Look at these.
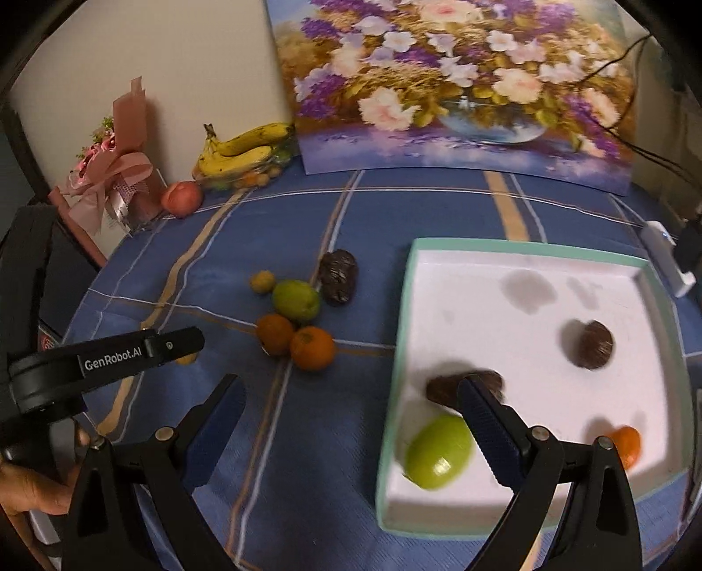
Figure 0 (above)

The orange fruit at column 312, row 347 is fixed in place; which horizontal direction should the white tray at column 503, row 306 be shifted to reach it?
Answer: Left.
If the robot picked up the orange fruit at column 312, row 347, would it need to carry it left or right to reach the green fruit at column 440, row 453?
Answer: Right.
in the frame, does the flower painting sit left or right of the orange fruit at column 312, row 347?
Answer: Right.
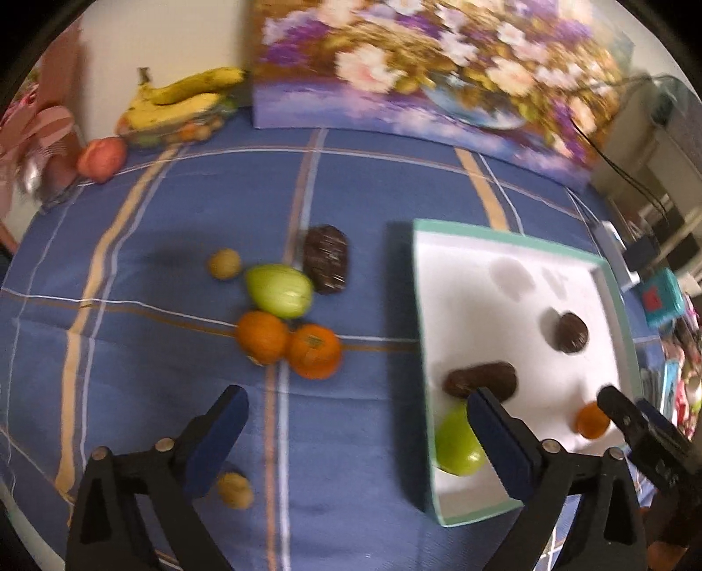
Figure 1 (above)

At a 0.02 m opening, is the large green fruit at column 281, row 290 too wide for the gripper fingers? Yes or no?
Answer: Yes.
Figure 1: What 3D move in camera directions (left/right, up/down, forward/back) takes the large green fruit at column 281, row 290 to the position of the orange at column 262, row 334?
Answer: Left: 0.010 m; down: 0.028 m; back: 0.011 m.
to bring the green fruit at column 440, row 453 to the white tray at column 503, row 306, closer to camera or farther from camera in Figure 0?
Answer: Farther.
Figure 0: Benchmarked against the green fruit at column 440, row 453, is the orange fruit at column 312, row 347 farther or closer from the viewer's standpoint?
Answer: Farther.
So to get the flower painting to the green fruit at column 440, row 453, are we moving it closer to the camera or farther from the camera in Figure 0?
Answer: Closer.
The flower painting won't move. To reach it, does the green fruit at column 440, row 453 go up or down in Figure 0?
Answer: Up.
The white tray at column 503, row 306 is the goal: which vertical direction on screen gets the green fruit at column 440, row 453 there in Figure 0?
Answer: Up.
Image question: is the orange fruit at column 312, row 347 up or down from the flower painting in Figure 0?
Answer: Down.
